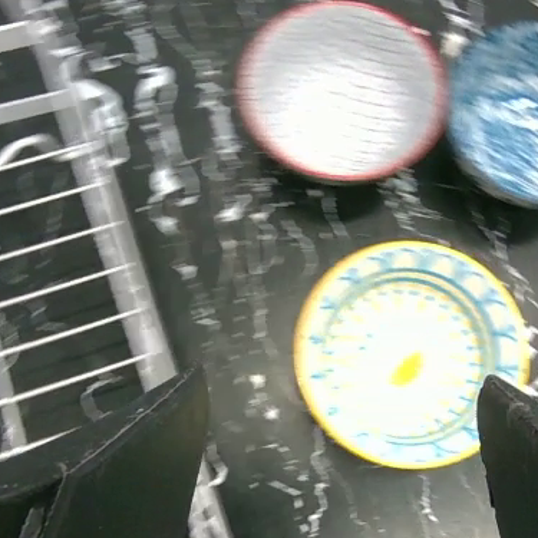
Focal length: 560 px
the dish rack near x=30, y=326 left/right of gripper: left
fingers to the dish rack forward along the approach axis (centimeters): 13.2
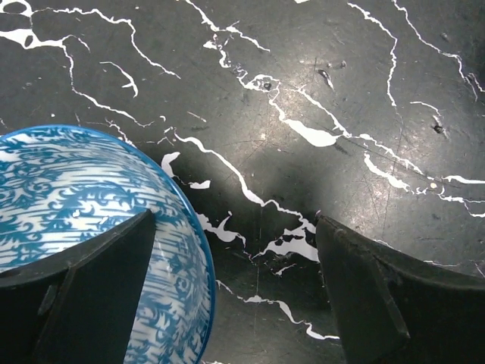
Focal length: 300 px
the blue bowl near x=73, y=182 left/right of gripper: left
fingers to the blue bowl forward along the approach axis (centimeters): 1.1
